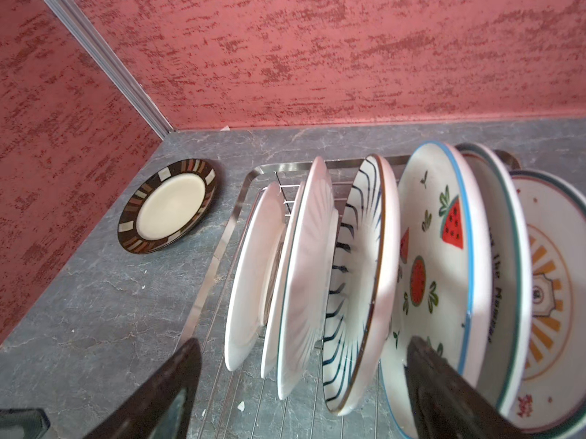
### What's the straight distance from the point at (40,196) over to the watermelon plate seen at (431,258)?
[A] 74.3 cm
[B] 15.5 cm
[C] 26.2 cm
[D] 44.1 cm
[A] 74.3 cm

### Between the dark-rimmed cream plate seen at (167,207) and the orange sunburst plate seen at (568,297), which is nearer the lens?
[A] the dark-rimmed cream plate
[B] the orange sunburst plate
[B] the orange sunburst plate

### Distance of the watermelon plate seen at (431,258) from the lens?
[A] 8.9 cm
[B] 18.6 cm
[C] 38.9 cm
[B] 18.6 cm

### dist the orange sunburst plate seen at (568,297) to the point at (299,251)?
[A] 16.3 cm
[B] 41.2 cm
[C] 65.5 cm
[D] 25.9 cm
[A] 16.3 cm

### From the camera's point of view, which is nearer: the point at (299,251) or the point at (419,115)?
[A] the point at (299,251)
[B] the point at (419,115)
[A] the point at (299,251)

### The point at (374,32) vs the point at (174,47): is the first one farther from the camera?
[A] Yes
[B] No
[B] No

